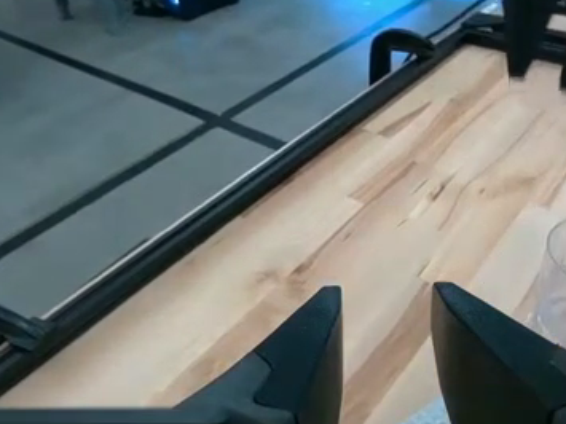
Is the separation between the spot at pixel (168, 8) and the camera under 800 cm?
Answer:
yes
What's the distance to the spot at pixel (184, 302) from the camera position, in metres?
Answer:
0.447 m.
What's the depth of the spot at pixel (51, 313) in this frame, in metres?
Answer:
That's 0.439 m.
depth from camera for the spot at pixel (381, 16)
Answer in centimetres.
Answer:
Somewhere near 317.2 cm.
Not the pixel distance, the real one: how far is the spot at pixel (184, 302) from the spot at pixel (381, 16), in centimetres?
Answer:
About 309.6 cm apart.
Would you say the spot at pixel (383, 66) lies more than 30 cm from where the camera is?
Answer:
yes
